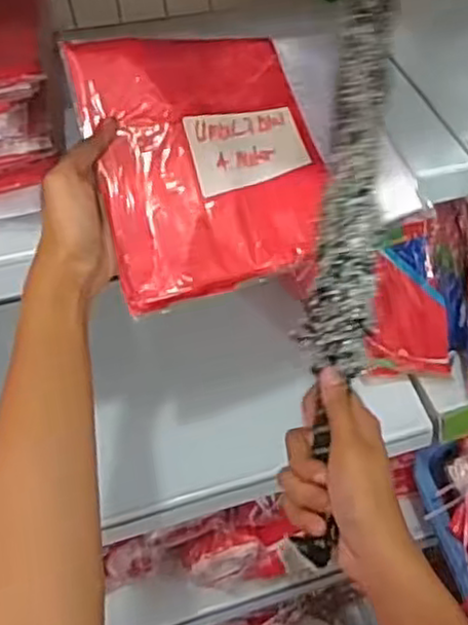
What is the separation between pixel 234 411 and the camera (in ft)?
2.801

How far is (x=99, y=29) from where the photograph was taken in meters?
0.784

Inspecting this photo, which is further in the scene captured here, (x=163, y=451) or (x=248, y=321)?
(x=248, y=321)

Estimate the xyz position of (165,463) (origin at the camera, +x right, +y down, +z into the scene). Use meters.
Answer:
(-0.069, 0.156, 0.795)

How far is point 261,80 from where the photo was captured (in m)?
0.551

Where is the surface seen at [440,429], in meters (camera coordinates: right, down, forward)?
(0.234, 0.130, 0.802)

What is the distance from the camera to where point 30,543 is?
36.5cm

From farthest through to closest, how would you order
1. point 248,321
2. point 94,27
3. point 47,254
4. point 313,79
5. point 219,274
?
point 248,321 → point 94,27 → point 313,79 → point 219,274 → point 47,254

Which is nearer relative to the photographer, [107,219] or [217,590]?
[107,219]

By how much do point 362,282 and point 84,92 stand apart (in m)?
0.229

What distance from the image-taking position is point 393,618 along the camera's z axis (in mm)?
429

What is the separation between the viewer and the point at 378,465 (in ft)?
1.488

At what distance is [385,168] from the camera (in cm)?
54.3

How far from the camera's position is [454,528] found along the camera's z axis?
0.905 metres

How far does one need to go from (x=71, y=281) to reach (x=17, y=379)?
0.069 m

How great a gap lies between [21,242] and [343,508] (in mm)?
288

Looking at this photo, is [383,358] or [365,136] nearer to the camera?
[365,136]

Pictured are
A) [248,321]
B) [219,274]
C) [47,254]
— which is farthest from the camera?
[248,321]

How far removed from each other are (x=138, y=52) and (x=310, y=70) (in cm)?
15.5

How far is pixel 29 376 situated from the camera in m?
0.426

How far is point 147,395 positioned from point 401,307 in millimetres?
313

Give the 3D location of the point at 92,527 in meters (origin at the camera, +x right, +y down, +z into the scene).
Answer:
(-0.071, 0.109, 0.397)

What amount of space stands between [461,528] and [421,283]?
0.334 metres
